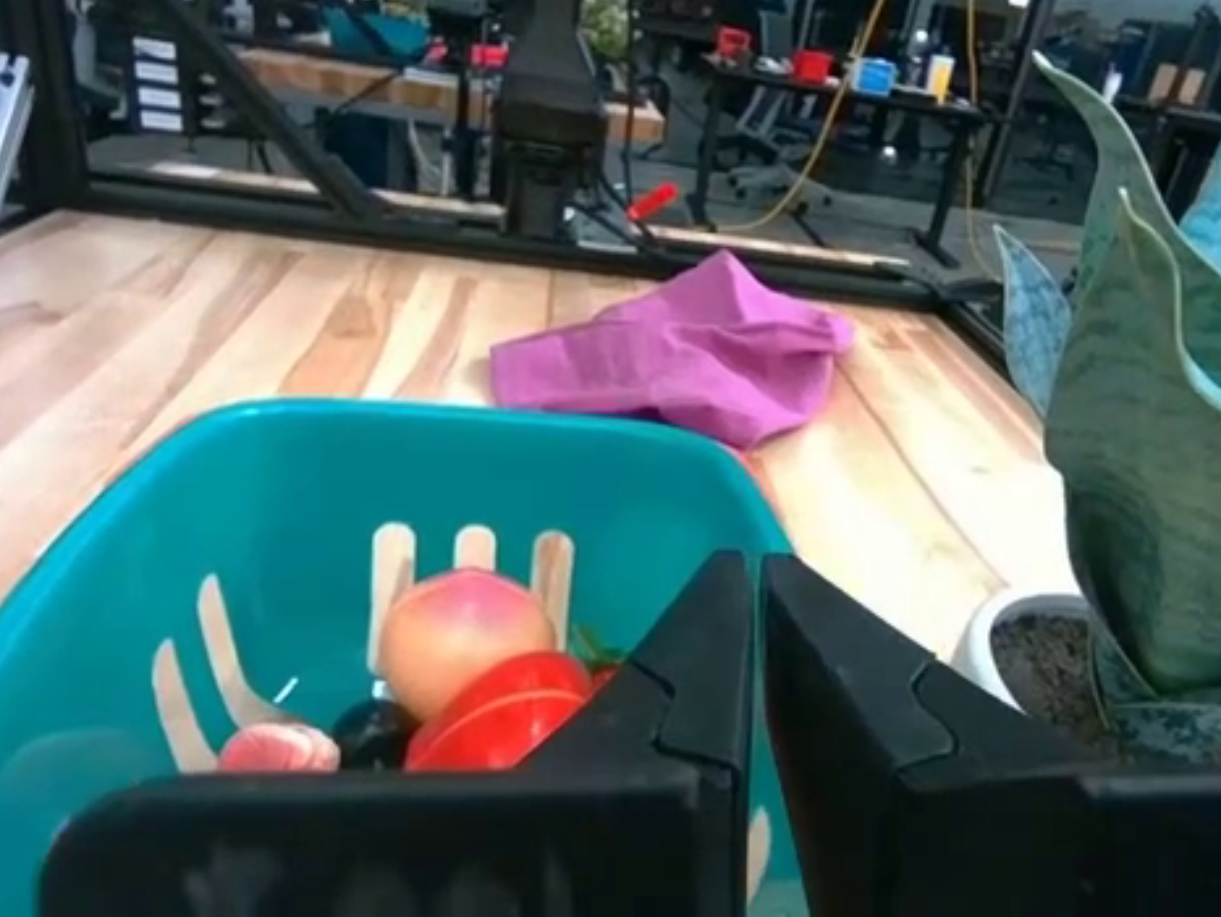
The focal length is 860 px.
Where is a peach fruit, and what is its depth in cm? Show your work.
Pixel: (467, 627)
Edges: (380, 675), (528, 590)
Apparent size = √((528 − 380)² + (675 − 590)²) = 171 px
Real size ≈ 5.0 cm
Depth = focal length × real size ÷ apparent size = 860 × 5.0 ÷ 171 = 25.1 cm
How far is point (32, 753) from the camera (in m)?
0.15
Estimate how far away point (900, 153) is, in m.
4.30
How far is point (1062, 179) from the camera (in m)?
4.52
